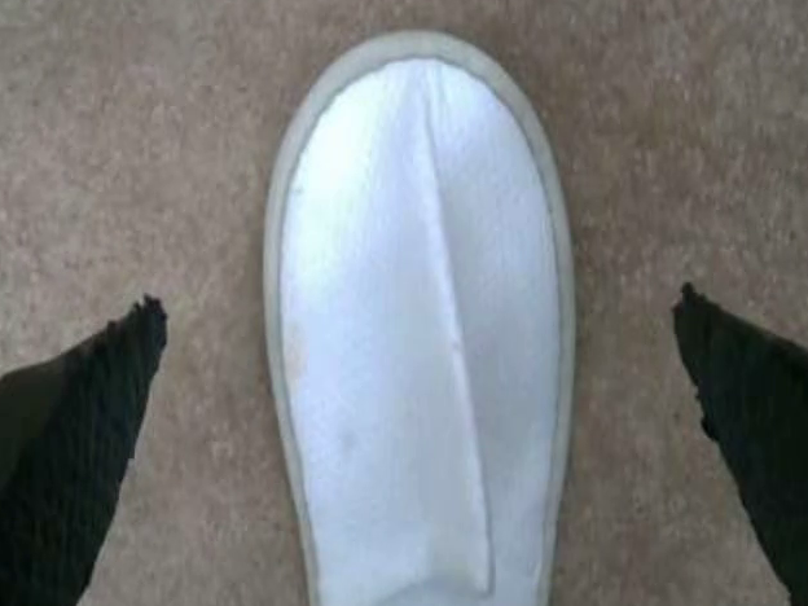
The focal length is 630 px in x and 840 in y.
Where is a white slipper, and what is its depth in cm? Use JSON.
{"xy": [421, 286], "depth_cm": 20.6}
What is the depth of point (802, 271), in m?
0.242
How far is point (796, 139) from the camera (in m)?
0.236
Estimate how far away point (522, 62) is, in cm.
23.3
